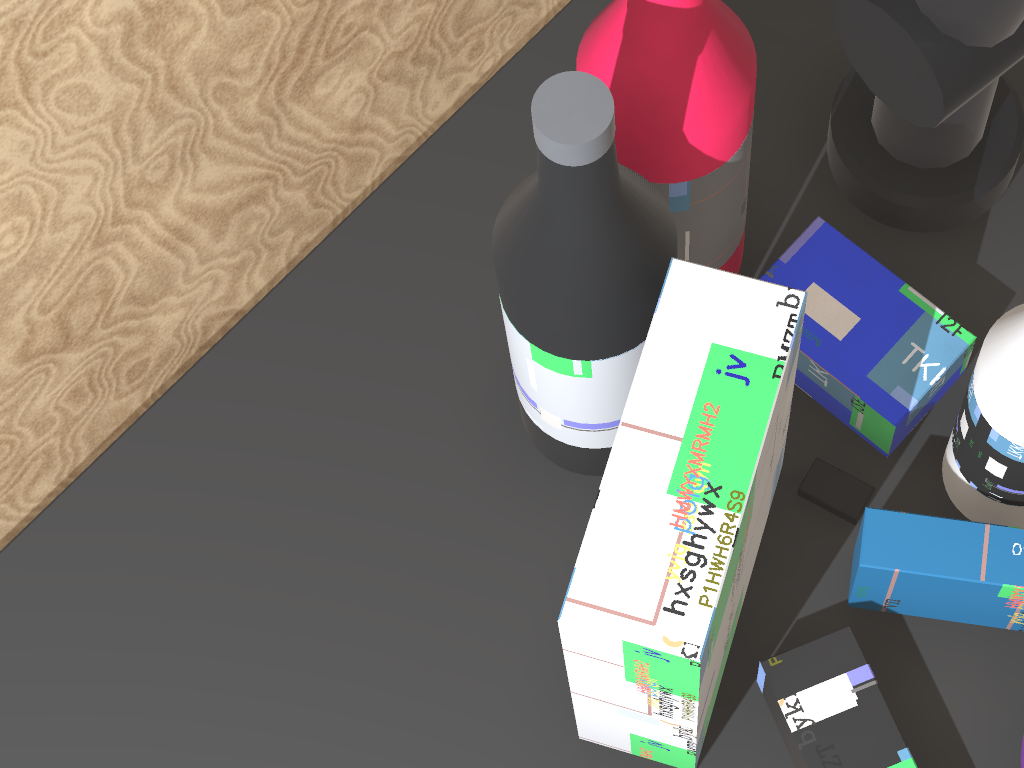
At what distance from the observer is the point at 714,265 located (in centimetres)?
103.9

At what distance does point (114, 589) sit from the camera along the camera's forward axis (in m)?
1.05

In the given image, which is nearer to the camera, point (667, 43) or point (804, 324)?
point (667, 43)

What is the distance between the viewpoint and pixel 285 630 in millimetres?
1038

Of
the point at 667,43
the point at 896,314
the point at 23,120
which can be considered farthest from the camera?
the point at 23,120

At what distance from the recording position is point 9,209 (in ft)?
3.75

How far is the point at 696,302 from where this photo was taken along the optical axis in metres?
0.86

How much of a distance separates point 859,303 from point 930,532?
125mm

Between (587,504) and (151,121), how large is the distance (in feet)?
1.11

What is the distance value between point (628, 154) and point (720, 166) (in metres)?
0.04

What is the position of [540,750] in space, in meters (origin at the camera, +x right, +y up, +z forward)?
(0.013, -0.169, 1.009)

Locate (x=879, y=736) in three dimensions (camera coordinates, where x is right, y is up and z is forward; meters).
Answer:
(0.161, -0.155, 0.962)

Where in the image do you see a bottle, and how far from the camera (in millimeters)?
(578, 274), 862 millimeters

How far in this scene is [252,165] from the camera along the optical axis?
1.32m

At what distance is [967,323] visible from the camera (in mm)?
1071

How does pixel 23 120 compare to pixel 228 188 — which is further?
pixel 228 188

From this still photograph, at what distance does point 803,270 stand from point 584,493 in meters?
0.15

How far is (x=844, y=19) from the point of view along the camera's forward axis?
98.2 centimetres
